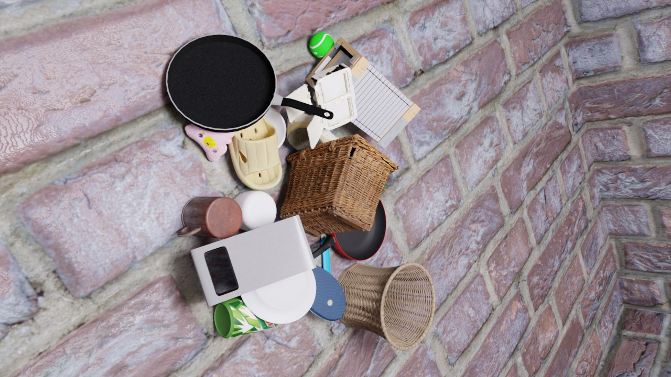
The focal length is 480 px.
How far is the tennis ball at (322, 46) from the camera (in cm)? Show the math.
Edge pixels: (328, 34), (311, 54)
Real size ≈ 6.9 cm
Size in pixels = √((328 - 311)² + (54 - 34)²) = 26 px
Distance = focal length · real size / size in pixels = 480 · 6.9 / 26 = 127.4 cm
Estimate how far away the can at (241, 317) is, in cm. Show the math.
Edge pixels: (223, 337), (276, 324)
Real size ≈ 12.5 cm
Size in pixels = √((276 - 223)² + (337 - 324)²) = 55 px
Distance = focal length · real size / size in pixels = 480 · 12.5 / 55 = 109.1 cm
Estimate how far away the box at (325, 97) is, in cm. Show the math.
Edge pixels: (315, 72), (315, 145)
Real size ≈ 17.1 cm
Size in pixels = 145 - 72 = 73 px
Distance = focal length · real size / size in pixels = 480 · 17.1 / 73 = 112.4 cm
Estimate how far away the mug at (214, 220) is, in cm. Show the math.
Edge pixels: (181, 215), (242, 219)
Real size ≈ 12.8 cm
Size in pixels = √((242 - 181)² + (219 - 215)²) = 61 px
Distance = focal length · real size / size in pixels = 480 · 12.8 / 61 = 100.7 cm
